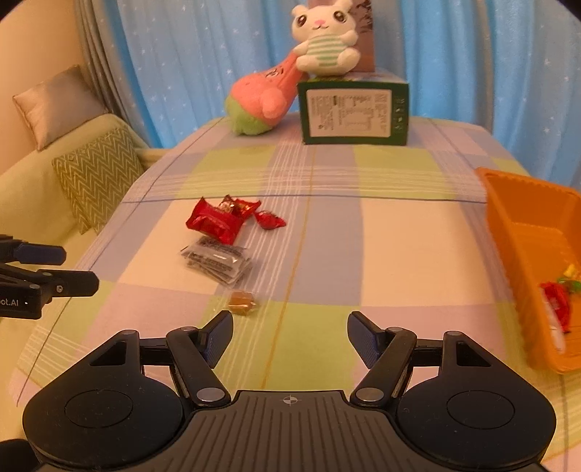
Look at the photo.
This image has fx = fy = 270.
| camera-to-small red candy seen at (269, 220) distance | 0.331 m |
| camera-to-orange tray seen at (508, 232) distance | 0.203 m |
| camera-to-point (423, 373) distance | 0.172 m |
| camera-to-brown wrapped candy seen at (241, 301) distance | 0.255 m |
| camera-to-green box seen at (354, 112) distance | 0.446 m |
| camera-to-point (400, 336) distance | 0.086 m |
